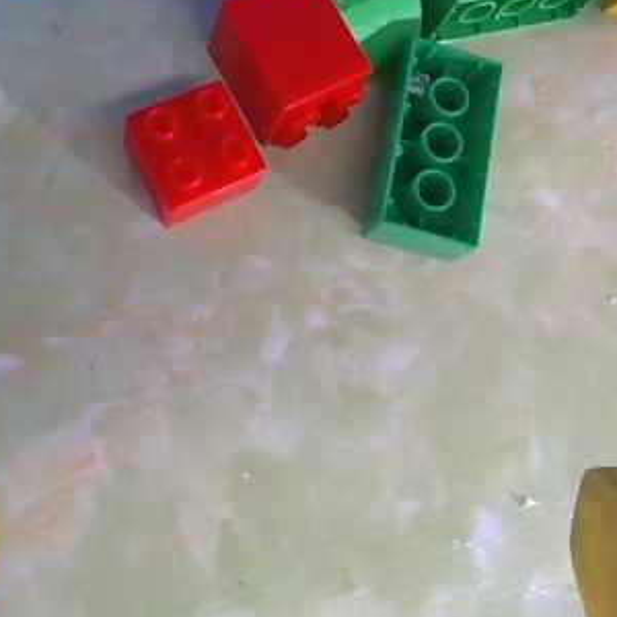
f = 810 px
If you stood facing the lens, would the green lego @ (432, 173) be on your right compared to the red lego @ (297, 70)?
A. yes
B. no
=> B
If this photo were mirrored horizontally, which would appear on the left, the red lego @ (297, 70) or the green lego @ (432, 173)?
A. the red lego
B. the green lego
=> B
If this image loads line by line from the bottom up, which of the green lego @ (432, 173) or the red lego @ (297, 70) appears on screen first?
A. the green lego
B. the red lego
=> A
